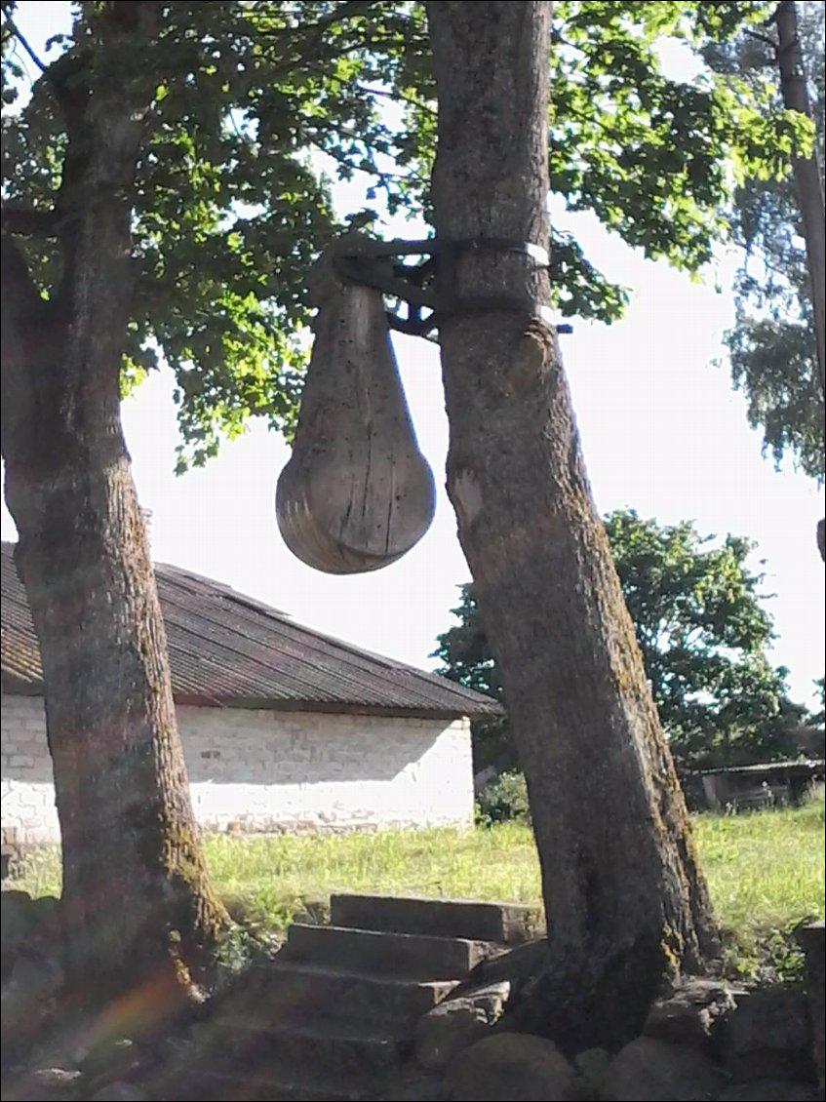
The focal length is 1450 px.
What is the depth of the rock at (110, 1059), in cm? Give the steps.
Edge pixels: (81, 1074), (139, 1050)
True size ≈ 29.2 cm
Size in the image = √((139 − 81)² + (1074 − 1050)²) = 63 px
Depth = focal length × true size / size in the image = 1450 × 29.2 / 63 = 672.1 cm
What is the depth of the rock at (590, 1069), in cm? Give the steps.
Edge pixels: (593, 1047), (593, 1097)
True size ≈ 18.6 cm
Size in the image = 1097 − 1047 = 50 px
Depth = focal length × true size / size in the image = 1450 × 18.6 / 50 = 539.4 cm
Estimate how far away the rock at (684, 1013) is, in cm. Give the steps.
Edge pixels: (648, 1014), (731, 1013)
True size ≈ 31.2 cm
Size in the image = √((731 − 648)² + (1014 − 1013)²) = 83 px
Depth = focal length × true size / size in the image = 1450 × 31.2 / 83 = 545.1 cm
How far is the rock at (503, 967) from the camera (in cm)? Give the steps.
Edge pixels: (469, 986), (547, 951)
True size ≈ 38.2 cm
Size in the image = √((547 − 469)² + (986 − 951)²) = 85 px
Depth = focal length × true size / size in the image = 1450 × 38.2 / 85 = 651.6 cm
